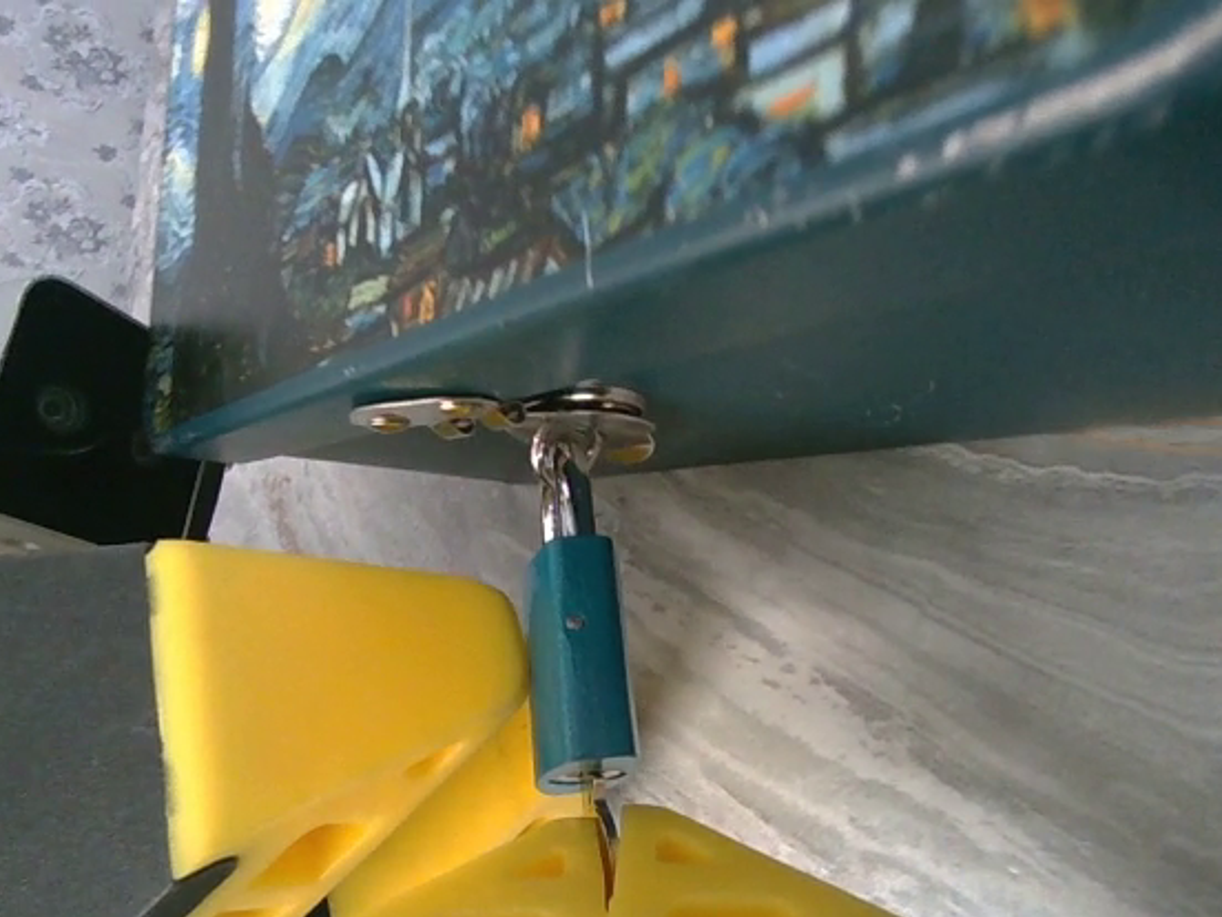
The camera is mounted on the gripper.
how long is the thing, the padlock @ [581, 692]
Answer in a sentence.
It's about 1.6 inches long.
